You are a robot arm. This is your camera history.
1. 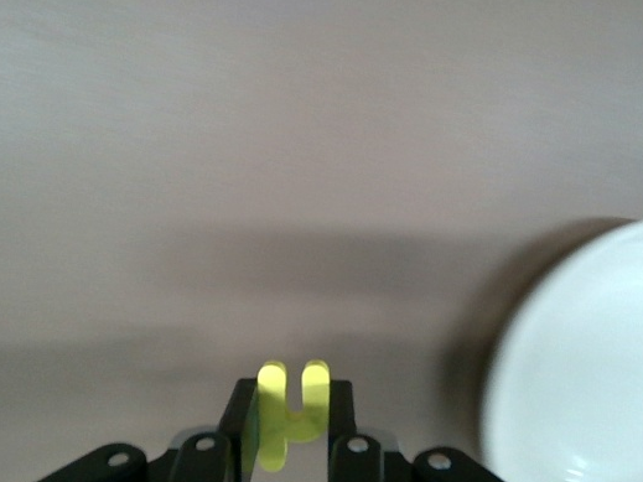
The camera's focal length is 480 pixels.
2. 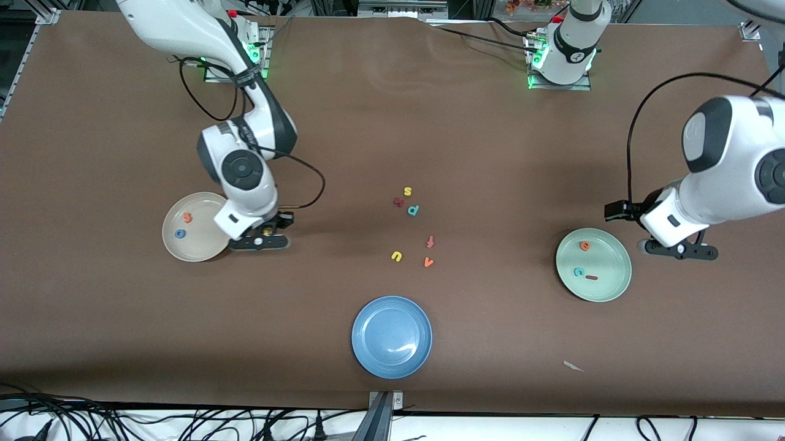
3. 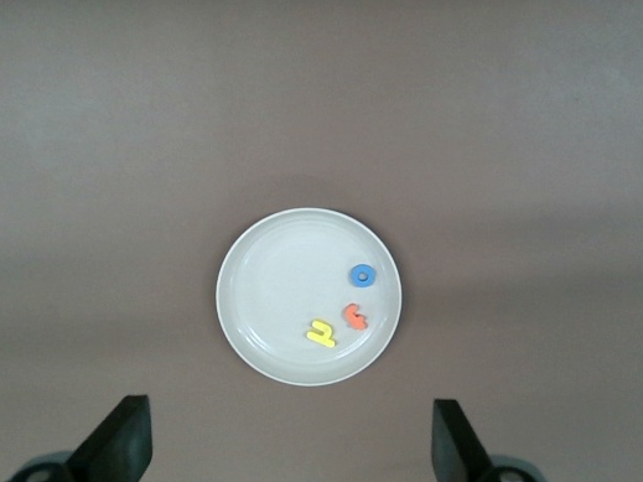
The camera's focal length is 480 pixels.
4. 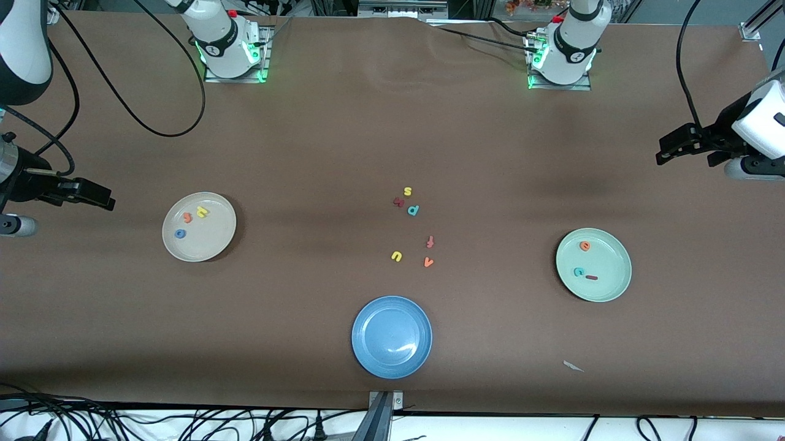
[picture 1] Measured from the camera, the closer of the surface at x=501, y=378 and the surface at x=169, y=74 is the surface at x=169, y=74.
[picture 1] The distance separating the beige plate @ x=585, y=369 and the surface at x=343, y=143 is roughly 18.5 centimeters.
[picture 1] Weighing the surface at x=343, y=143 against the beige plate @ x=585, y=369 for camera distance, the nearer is the surface at x=343, y=143.
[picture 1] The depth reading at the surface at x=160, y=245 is 22.0 centimeters.
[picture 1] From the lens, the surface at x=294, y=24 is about 21.3 centimeters away.
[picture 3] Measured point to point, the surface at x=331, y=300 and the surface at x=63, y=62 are 37.8 centimeters apart.
